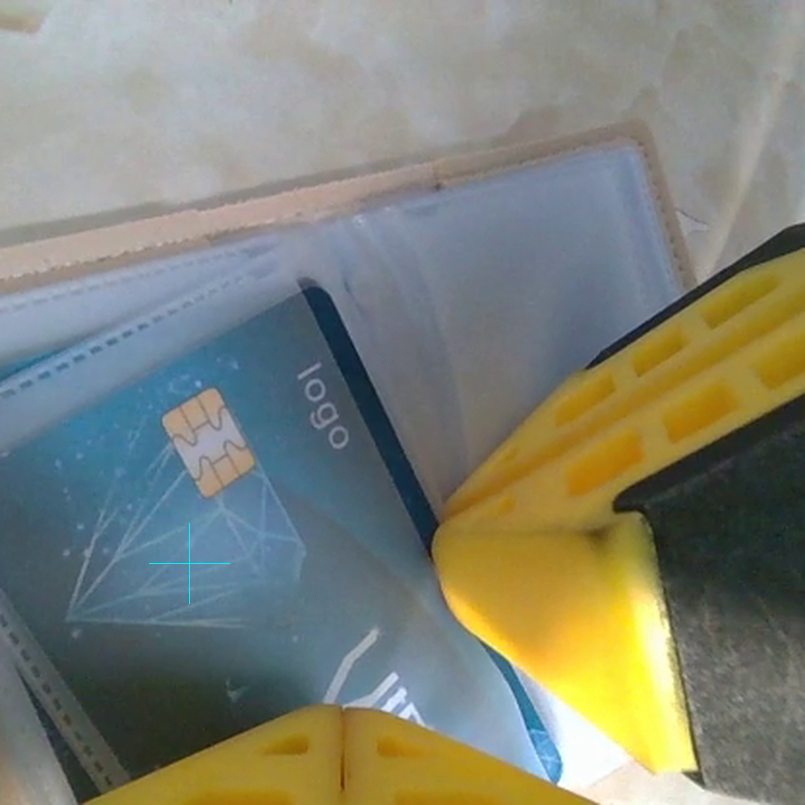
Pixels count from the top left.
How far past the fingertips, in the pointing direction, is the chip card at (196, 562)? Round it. The axial distance from the jaws to the chip card at (196, 562) is 1 centimeter.
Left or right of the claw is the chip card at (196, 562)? To reach the chip card at (196, 562), the hand has to go left.
